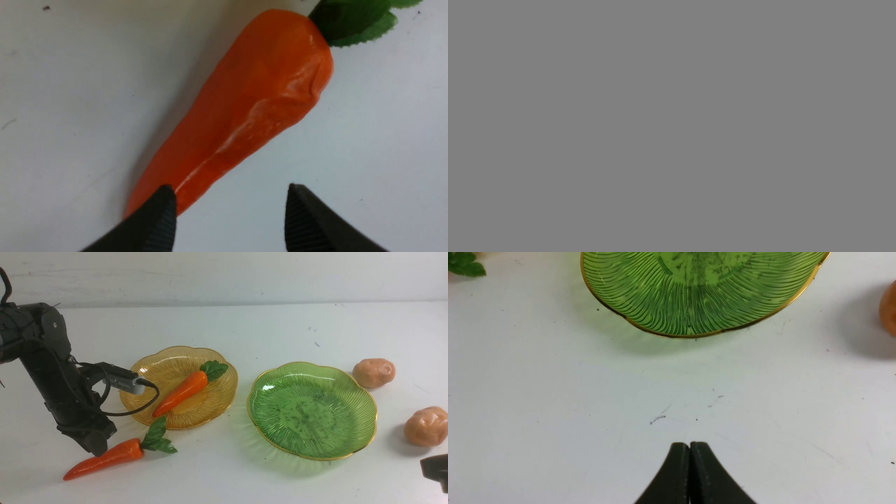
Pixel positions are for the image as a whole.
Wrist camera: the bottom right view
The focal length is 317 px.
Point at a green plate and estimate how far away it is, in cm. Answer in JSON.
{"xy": [644, 304], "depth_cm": 32.5}
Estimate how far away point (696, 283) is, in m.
0.326
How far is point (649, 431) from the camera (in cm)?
30.6
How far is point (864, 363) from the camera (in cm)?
27.7
